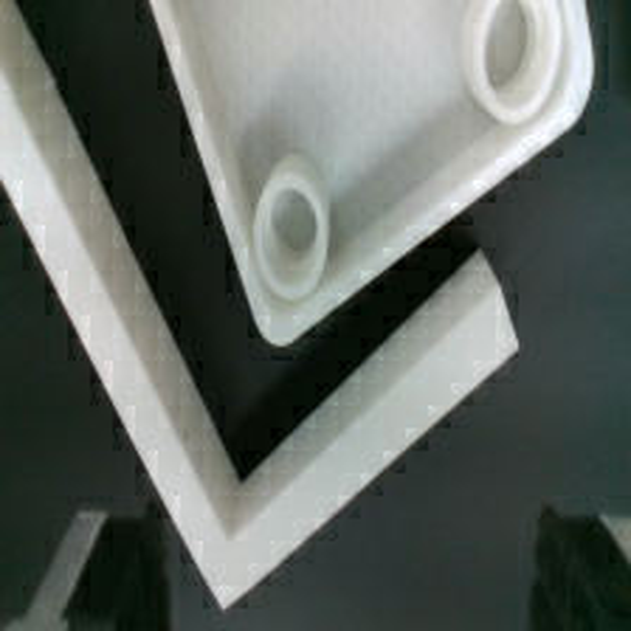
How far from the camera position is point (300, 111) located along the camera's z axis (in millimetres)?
212

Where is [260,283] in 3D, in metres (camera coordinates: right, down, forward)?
(-0.027, -0.007, 0.205)

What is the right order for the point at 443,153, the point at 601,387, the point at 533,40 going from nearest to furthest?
1. the point at 533,40
2. the point at 443,153
3. the point at 601,387

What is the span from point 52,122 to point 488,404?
0.751 feet

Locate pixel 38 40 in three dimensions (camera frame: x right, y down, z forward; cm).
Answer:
(-13.1, -7.1, 20.7)

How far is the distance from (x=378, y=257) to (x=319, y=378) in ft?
0.199

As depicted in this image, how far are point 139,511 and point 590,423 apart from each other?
256 millimetres

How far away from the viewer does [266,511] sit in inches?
8.96

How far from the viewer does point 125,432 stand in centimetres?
25.3

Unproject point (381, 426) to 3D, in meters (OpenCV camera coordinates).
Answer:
(0.030, 0.032, 0.216)

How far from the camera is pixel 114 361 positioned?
209 mm

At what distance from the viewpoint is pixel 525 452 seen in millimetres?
247

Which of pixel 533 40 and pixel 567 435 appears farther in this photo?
pixel 567 435

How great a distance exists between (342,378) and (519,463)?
103mm

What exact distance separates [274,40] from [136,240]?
0.299ft

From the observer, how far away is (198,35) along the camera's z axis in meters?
0.206

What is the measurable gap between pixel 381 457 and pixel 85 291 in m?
0.145

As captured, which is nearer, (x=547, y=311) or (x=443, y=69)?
(x=443, y=69)

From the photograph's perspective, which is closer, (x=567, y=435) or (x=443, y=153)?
(x=443, y=153)

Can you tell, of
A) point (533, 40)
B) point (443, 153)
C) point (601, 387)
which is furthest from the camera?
point (601, 387)

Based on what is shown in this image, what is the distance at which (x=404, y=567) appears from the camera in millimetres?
268

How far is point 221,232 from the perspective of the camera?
0.226 m

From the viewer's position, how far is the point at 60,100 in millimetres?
210
